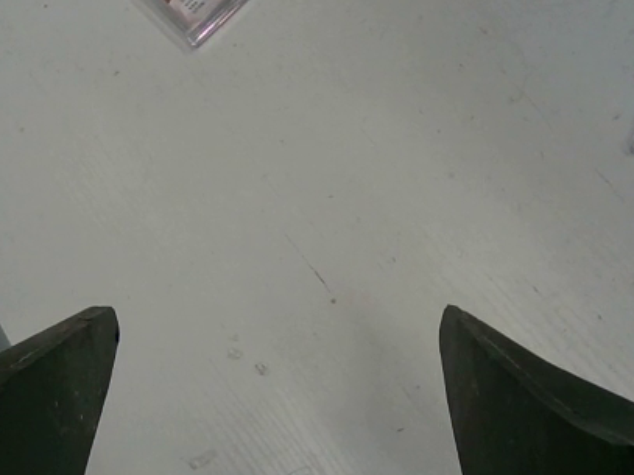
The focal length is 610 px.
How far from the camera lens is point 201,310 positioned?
0.31m

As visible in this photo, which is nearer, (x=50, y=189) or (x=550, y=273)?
(x=550, y=273)

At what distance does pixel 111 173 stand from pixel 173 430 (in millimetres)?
144

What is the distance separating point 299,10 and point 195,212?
0.411ft

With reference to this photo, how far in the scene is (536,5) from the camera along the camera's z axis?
12.22 inches

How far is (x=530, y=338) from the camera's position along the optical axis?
0.897 feet

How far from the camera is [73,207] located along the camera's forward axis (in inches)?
13.27

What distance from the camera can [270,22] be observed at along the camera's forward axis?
0.34 metres

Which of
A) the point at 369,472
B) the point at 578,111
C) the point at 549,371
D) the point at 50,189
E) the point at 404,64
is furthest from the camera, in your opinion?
the point at 50,189

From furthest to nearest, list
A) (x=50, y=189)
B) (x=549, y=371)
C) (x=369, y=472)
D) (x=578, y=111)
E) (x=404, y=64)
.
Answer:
(x=50, y=189) > (x=404, y=64) > (x=578, y=111) > (x=369, y=472) > (x=549, y=371)

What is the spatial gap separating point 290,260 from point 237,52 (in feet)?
0.40

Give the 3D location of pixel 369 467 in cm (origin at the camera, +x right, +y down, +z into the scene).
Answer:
(2.4, 10.4, 27.4)

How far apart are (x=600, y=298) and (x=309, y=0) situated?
8.43 inches

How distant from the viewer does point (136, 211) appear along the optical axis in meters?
0.33

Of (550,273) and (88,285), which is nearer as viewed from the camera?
(550,273)

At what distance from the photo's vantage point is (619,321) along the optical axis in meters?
0.27

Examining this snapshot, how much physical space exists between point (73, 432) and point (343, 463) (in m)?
0.18

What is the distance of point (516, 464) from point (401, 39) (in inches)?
10.36

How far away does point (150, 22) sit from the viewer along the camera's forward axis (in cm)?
35.5

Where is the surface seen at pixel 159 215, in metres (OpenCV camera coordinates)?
(-0.084, -0.012, 0.325)

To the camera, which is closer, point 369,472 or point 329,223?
point 369,472

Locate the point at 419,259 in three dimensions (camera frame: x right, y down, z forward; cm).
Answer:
(4.9, 1.1, 29.2)

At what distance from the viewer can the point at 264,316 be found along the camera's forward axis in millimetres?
300
